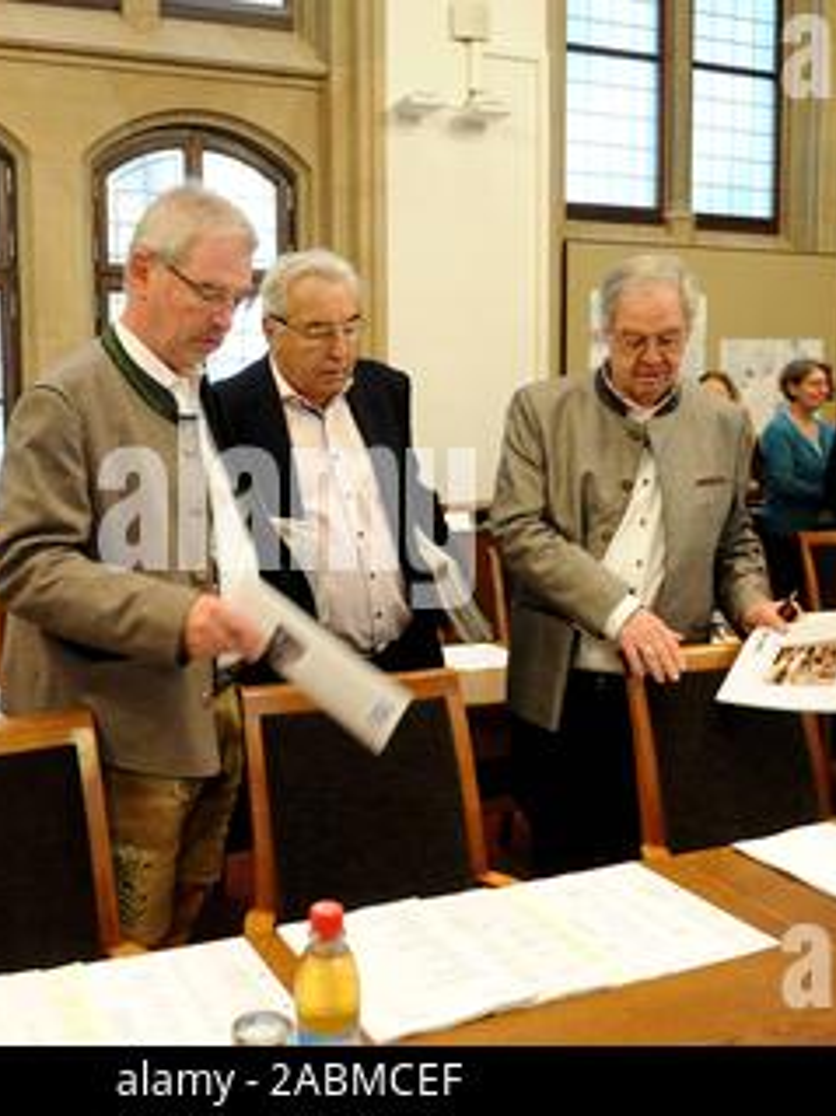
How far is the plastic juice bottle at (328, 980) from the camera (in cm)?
110.2
